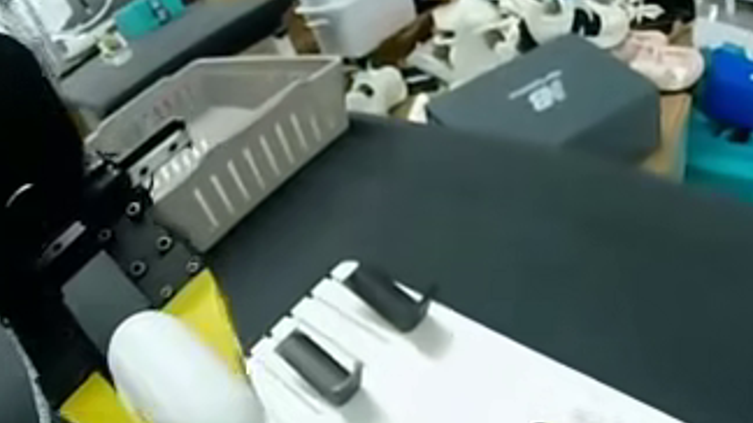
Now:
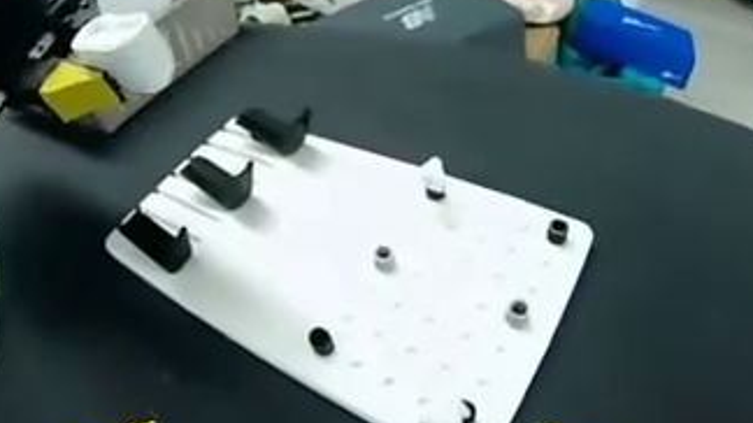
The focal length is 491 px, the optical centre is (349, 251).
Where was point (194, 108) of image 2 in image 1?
[297, 232]
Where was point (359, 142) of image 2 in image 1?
[485, 316]
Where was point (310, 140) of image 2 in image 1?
[431, 311]
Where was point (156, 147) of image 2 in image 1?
[253, 284]
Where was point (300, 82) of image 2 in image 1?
[422, 211]
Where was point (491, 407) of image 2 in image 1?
out of view
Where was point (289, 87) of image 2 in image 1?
[408, 216]
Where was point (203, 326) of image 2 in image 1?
out of view
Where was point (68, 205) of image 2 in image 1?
hidden
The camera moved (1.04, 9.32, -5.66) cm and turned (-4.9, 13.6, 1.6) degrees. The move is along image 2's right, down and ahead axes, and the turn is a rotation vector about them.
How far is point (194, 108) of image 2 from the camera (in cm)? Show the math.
In image 1: (297, 232)
Lens distortion: too large to triangulate
Estimated depth ≈ 45.1 cm
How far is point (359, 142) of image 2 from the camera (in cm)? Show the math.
In image 1: (485, 316)
Lens distortion: small
With the camera's turn undone = (485, 316) rotated by (4.9, -13.6, -1.6) degrees = (366, 270)
Parallax in y = 270 - 142 = 128 px
Pixels from centre = 270 - 251 = 19 px
Depth = (focal length * move down - pixels from centre * move ahead) / parallax = (491 * 9.32 - 19 * (-5.66)) / 128 = (4576.12 - (-107.54)) / 128 = 4683.66 / 128 = 36.6 cm
